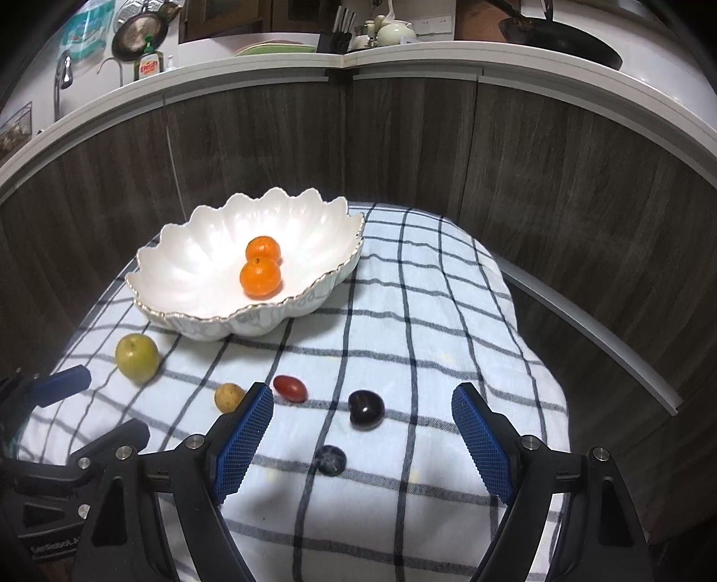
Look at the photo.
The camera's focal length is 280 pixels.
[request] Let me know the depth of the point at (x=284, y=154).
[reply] roughly 0.58 metres
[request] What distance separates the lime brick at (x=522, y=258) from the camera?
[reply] not visible
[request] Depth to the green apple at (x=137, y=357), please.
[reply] roughly 0.18 metres
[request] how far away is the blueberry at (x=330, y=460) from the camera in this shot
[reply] roughly 0.16 metres
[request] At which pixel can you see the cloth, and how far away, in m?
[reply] (x=426, y=314), 0.28 metres
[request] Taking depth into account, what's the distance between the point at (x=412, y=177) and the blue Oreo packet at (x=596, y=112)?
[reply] not in view
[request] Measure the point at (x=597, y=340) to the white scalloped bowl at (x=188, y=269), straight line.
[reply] roughly 0.65 metres
